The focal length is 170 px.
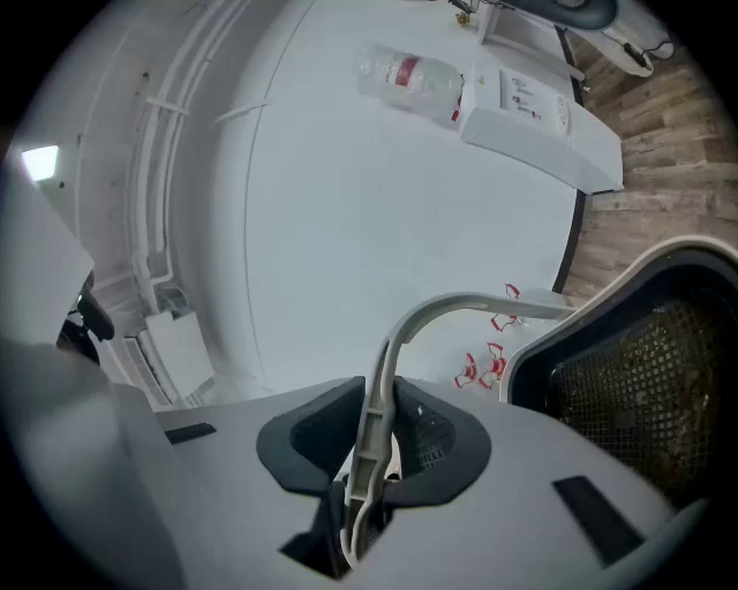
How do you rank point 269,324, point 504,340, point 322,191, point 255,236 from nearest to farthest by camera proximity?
point 504,340 → point 322,191 → point 255,236 → point 269,324

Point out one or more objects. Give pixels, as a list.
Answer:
- thin handle (461,305)

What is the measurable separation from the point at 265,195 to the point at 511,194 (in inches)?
53.94

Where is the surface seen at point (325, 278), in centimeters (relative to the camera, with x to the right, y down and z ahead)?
(-26.9, -8.9, 98.0)

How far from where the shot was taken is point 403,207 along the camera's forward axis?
78.3 centimetres

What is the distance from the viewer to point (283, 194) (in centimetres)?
87.9

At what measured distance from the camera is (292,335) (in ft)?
3.86

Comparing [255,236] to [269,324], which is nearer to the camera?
[255,236]

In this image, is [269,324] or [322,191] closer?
[322,191]

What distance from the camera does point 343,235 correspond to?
0.88 m

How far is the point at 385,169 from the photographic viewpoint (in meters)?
0.74

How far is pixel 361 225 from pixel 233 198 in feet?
3.29

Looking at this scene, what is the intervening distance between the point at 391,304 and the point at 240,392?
7.558 feet

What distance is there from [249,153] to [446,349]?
5.759ft

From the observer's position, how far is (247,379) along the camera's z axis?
5.143 feet

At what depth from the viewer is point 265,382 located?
4.823 ft

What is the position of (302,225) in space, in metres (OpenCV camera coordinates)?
(-0.397, -0.390, 0.914)

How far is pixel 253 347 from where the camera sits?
52.99 inches
